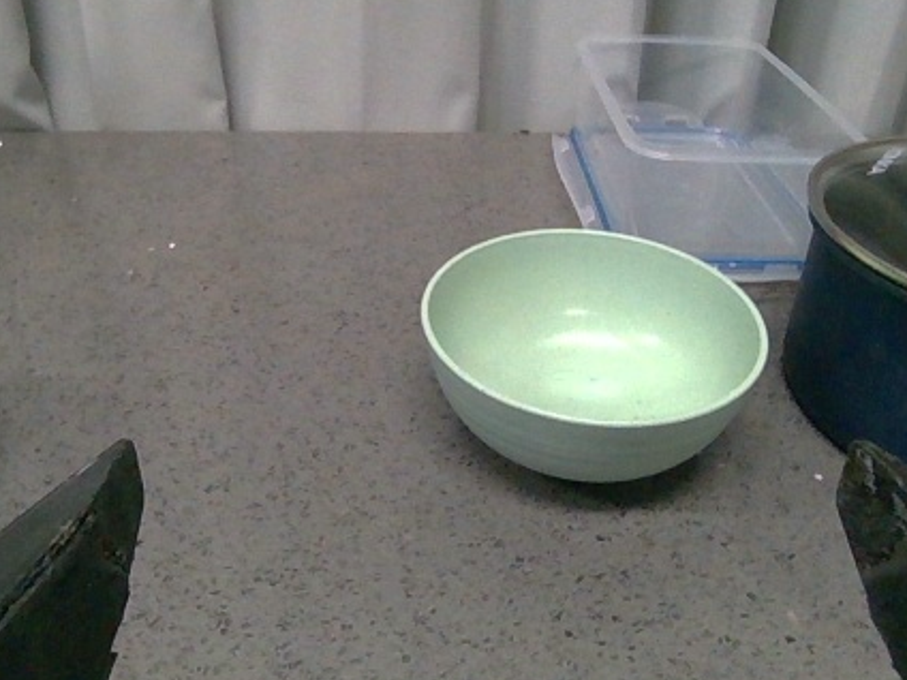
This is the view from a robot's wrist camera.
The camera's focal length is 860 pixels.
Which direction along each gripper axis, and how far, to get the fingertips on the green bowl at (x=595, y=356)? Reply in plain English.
In the end effector's own frame, reaching the green bowl at (x=595, y=356) takes a move of 8.1 cm right, 16.4 cm down and 25.0 cm forward.
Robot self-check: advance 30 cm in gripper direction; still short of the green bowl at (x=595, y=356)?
No
